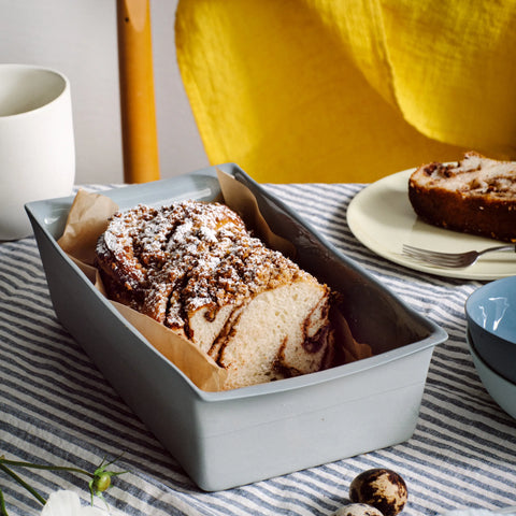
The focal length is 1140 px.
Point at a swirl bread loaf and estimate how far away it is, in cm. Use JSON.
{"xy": [218, 289], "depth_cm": 62.0}
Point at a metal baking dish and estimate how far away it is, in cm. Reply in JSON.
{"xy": [258, 409], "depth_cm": 56.1}
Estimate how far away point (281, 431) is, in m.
0.574
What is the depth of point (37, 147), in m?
0.784
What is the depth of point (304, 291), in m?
0.626
